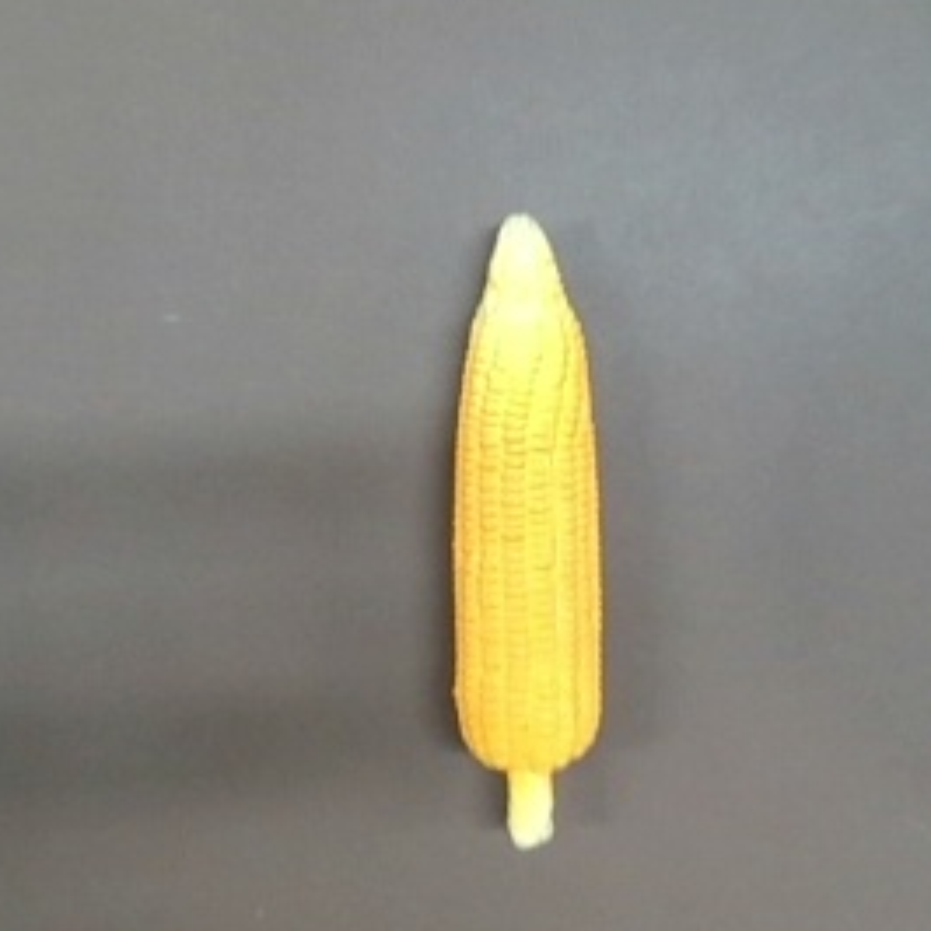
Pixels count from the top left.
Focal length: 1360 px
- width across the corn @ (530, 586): 4 centimeters
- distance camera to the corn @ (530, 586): 41 centimeters
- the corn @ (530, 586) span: 20 centimeters
